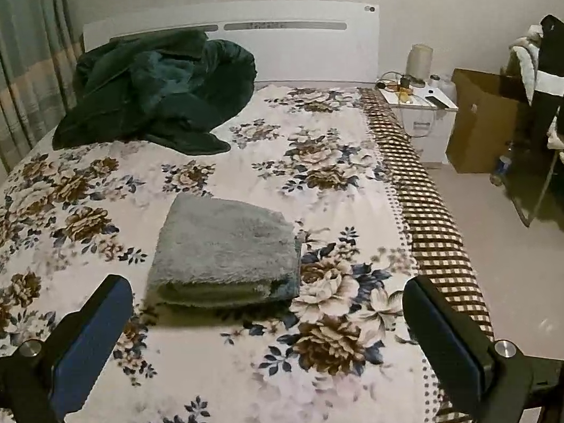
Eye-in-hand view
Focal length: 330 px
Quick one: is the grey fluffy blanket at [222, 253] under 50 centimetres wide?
Yes.
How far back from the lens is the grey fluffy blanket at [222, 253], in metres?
0.627 metres, roughly.
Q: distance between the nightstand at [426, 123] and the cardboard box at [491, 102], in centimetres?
About 37.9 centimetres apart.
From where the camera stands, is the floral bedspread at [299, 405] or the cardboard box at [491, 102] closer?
The closer one is the floral bedspread.
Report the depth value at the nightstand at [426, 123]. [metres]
Its depth is about 1.515 metres.
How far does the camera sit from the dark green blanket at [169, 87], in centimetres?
The depth is 124.2 centimetres.
